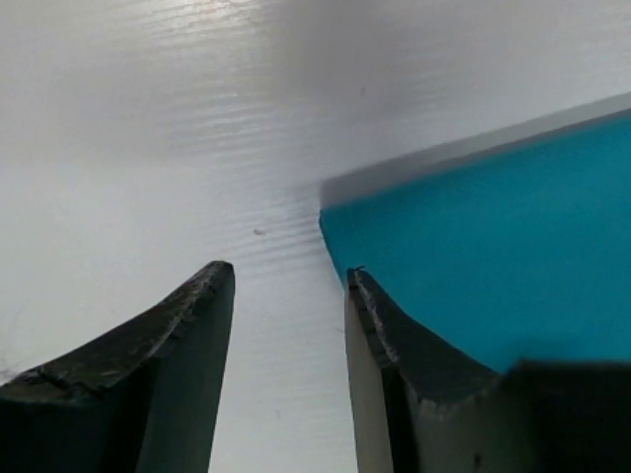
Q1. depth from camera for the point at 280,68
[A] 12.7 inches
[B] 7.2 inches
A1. B

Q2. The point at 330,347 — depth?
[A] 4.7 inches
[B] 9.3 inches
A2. B

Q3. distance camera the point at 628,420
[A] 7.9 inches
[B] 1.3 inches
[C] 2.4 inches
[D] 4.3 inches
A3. B

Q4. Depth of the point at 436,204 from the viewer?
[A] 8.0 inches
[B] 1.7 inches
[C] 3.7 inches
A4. A

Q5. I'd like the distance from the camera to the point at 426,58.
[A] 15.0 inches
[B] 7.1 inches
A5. B

